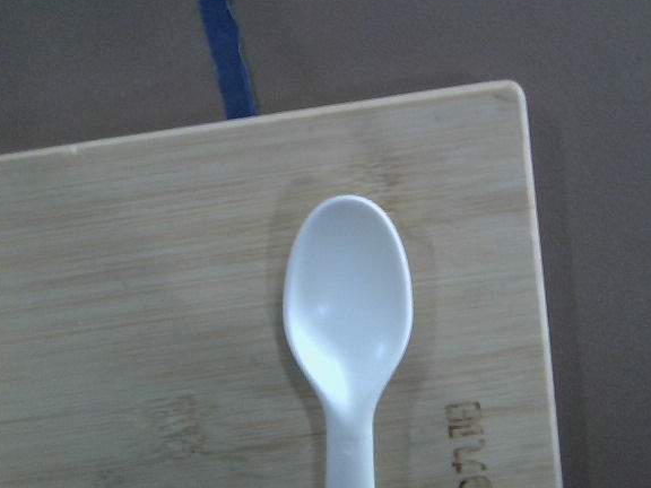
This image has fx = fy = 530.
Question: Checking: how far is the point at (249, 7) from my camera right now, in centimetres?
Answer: 14.7 cm

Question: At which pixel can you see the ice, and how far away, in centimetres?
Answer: I can't tell, because I don't see any ice.

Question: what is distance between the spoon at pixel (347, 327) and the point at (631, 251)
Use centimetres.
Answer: 8.8 cm

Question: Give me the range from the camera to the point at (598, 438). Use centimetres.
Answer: 16.2 cm

